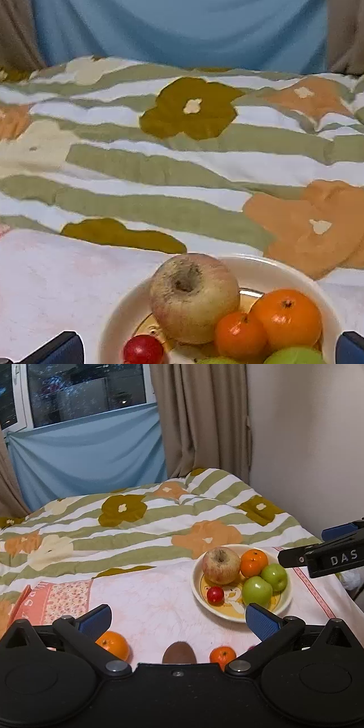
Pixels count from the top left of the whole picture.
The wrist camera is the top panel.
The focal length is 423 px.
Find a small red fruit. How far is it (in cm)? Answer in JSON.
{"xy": [144, 353], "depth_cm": 31.3}
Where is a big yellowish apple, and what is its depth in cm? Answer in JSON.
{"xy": [195, 296], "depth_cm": 31.0}
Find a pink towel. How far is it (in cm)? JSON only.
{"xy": [19, 285], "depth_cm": 41.3}
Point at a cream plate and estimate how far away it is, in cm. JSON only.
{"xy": [110, 342], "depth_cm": 32.9}
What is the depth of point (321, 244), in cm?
68.5
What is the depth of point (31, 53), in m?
1.475
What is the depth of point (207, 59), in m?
1.477
